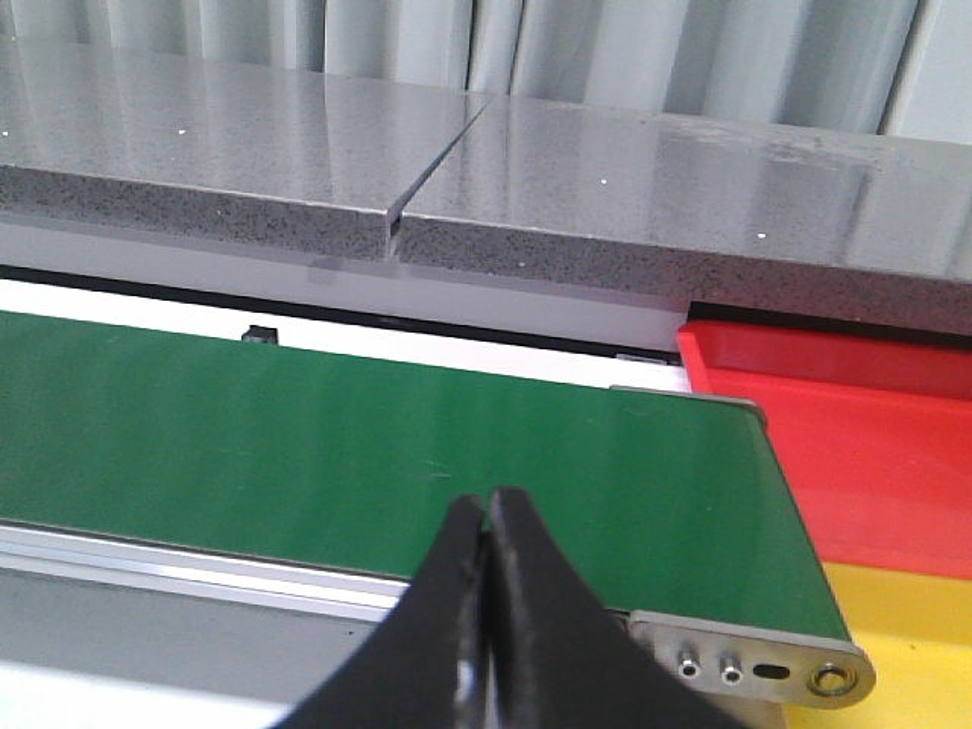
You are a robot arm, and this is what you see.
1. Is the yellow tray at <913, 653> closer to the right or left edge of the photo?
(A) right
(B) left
A
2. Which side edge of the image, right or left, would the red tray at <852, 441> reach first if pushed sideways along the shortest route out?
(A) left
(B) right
B
